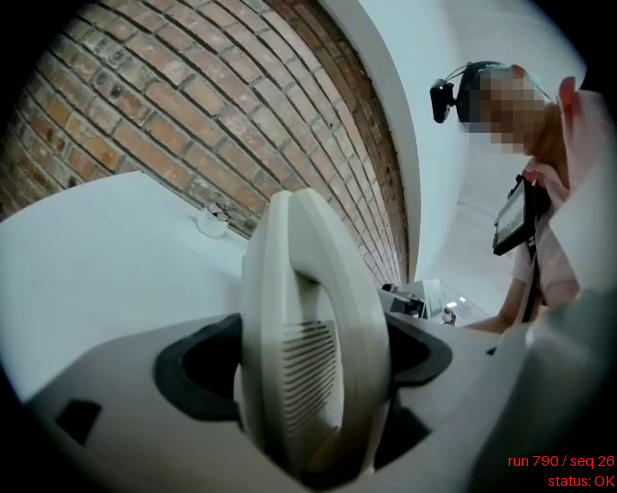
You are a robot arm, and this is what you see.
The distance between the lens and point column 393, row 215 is 32 in.
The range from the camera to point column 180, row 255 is 6 in.
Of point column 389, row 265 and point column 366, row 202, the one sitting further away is point column 389, row 265.
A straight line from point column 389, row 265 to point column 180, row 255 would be 54 in long.
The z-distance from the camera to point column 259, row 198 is 15 in.
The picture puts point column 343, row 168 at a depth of 19 in.
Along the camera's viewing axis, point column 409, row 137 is 16 in out.
